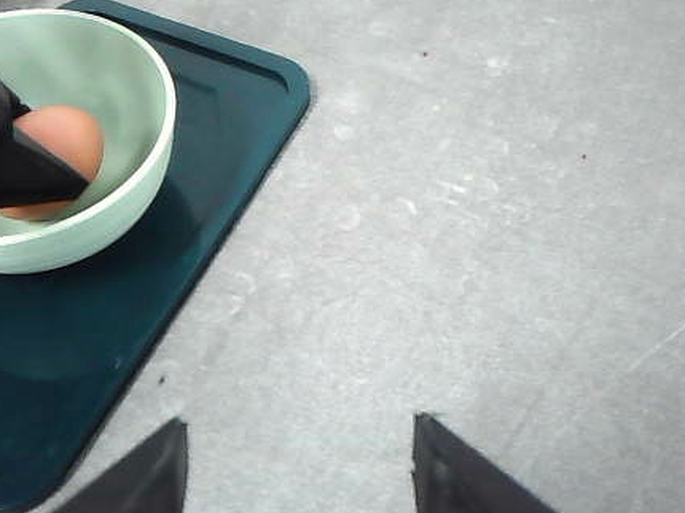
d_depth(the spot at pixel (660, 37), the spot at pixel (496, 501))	34.1cm.
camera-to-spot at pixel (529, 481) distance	28.4cm.
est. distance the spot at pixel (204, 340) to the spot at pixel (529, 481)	14.4cm.
